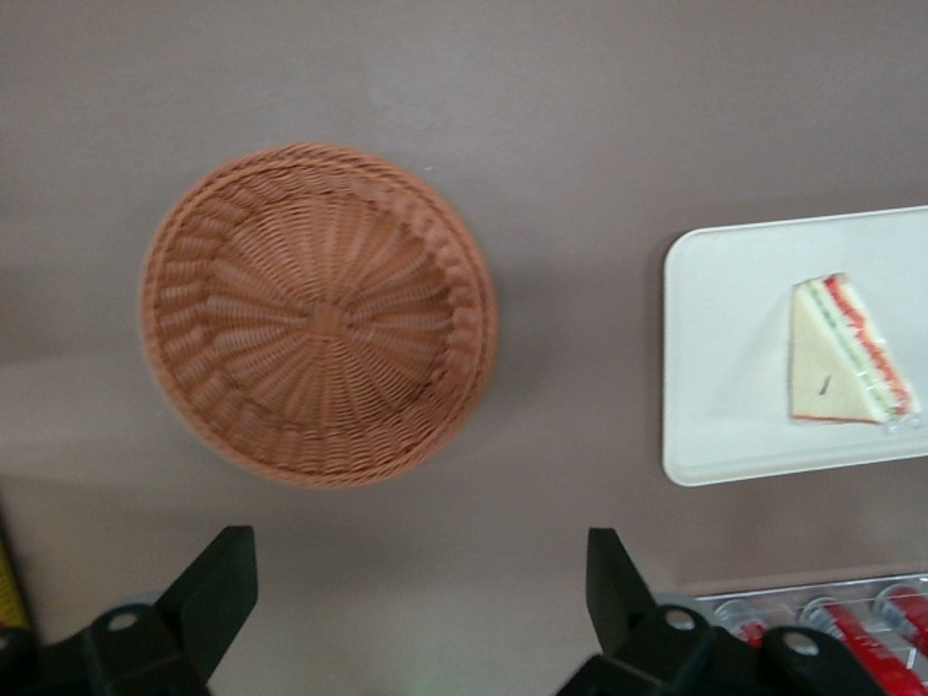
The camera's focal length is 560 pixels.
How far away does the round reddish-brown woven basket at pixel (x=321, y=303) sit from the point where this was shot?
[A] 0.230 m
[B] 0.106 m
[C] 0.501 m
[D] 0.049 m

[C]

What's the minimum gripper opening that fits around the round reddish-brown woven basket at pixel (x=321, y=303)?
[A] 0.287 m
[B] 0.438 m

[A]

